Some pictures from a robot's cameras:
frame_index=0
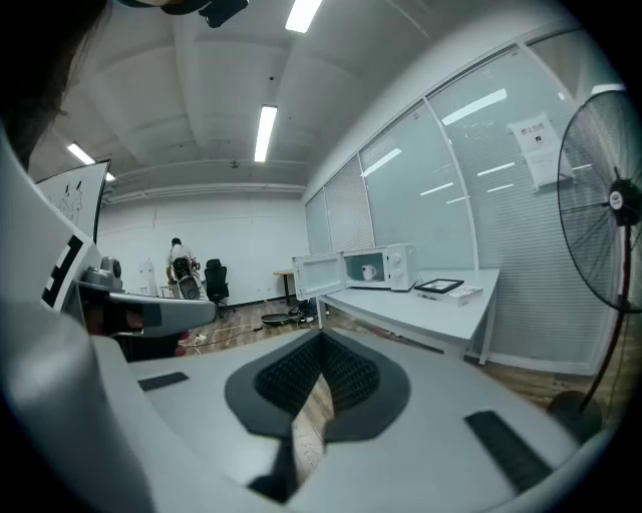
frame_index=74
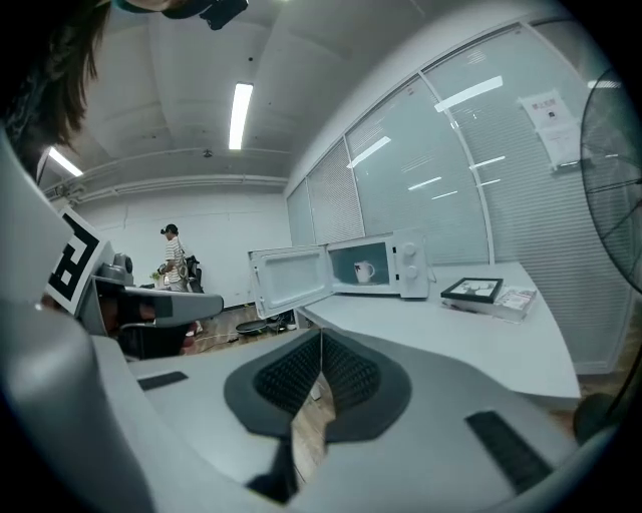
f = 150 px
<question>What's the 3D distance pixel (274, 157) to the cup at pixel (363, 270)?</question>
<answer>3.52 meters</answer>
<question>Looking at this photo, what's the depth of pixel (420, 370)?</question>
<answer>0.21 meters</answer>
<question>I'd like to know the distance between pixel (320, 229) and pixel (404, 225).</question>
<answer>1.37 meters</answer>
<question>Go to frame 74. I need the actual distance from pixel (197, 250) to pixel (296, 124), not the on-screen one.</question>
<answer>3.21 meters</answer>
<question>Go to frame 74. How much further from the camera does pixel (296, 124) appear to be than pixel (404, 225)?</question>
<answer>1.26 meters</answer>
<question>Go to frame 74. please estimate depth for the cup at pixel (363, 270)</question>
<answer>0.67 meters</answer>
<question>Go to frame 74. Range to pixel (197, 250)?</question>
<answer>2.56 meters</answer>
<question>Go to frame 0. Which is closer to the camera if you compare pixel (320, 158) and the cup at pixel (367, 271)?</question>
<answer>the cup at pixel (367, 271)</answer>
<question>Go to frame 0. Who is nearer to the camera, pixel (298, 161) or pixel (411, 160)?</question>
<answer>pixel (411, 160)</answer>
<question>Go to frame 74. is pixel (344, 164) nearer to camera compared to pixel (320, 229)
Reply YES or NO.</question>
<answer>YES</answer>
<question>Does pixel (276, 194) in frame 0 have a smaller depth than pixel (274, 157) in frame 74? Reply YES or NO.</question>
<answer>NO</answer>
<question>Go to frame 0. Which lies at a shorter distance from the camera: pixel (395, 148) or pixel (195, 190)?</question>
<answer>pixel (395, 148)</answer>
